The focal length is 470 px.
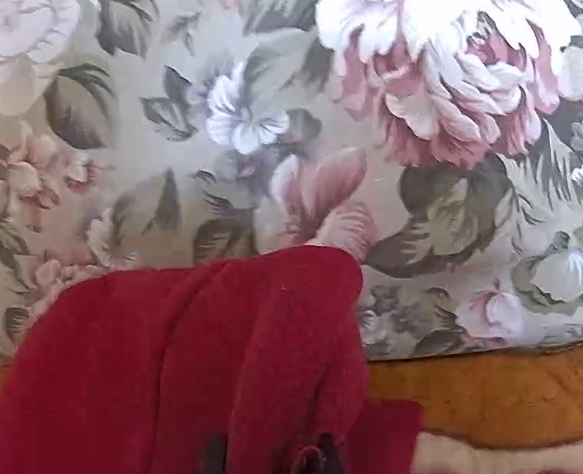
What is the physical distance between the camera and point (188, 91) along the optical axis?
0.219 meters

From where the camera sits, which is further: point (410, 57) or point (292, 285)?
point (410, 57)

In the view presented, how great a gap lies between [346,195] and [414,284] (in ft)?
0.178

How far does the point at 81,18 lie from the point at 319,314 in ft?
0.677

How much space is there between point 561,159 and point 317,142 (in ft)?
0.370

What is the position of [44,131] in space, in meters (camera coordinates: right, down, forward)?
(-0.134, -0.064, 0.235)

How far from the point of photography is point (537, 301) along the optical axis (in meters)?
0.216

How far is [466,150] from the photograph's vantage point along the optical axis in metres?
0.201

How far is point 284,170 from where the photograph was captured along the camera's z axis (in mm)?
219

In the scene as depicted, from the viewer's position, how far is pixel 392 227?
216 millimetres

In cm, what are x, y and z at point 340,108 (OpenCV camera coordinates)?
(2.2, -5.8, 20.8)

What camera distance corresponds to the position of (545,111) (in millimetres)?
188

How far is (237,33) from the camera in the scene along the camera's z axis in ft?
0.688

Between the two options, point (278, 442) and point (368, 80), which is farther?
point (368, 80)

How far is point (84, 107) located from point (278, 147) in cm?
10.6

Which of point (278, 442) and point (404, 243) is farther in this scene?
point (404, 243)

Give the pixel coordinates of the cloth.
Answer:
(136, 420)

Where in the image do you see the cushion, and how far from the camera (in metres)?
[182, 35], 0.214 metres

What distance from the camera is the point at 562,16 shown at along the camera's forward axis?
17.6 cm
